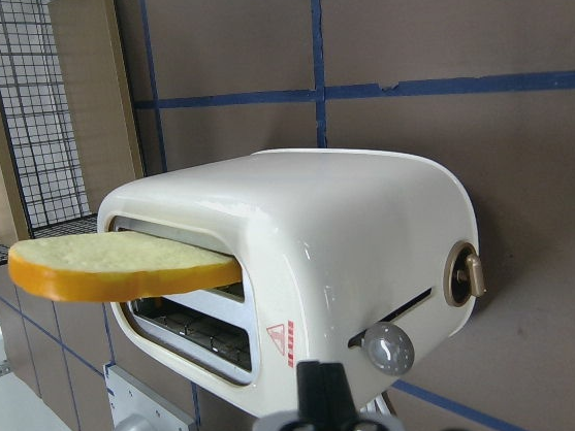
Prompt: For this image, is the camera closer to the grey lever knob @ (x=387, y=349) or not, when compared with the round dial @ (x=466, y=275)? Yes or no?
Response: Yes

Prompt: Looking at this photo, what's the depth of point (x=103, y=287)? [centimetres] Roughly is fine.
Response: About 21 cm

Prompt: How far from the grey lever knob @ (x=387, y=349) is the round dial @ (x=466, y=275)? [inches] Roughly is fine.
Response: About 4 in

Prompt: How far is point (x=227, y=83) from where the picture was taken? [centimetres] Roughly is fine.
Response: About 46 cm

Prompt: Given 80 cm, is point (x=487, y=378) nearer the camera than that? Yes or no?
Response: Yes

